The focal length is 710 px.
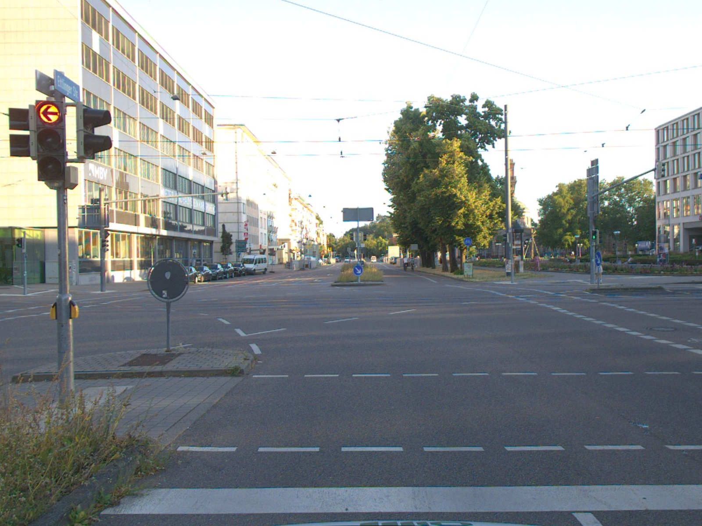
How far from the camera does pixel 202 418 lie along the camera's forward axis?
7.16 m

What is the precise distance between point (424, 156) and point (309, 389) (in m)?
61.3

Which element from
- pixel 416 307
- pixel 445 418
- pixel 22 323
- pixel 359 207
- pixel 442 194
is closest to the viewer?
pixel 445 418

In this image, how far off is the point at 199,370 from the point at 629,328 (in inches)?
390

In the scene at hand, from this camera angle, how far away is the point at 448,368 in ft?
33.9

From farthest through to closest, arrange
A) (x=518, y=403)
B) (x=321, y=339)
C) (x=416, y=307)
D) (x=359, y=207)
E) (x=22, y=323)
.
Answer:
(x=359, y=207)
(x=416, y=307)
(x=22, y=323)
(x=321, y=339)
(x=518, y=403)

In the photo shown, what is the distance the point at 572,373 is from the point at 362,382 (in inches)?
120

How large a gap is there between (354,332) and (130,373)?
250 inches

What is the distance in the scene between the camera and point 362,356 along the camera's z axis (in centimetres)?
1166

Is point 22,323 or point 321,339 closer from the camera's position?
point 321,339

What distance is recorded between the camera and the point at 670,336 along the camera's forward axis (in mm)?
13954

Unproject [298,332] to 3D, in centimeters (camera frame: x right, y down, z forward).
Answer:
(-114, 144, 1548)

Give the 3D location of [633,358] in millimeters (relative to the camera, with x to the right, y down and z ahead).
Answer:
(4531, 1464, 11218)

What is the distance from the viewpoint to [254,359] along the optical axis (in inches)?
424

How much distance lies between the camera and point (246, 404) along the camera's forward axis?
7.84 meters

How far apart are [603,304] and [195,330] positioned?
1189 cm

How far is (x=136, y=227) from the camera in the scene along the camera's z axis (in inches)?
2568

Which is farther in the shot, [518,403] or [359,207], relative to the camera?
[359,207]

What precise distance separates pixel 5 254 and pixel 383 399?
47.5 m

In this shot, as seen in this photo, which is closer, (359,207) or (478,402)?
(478,402)

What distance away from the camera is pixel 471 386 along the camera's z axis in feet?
29.1

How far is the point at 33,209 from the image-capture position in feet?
175

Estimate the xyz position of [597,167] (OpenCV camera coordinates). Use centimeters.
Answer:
(1510, -557, 4272)
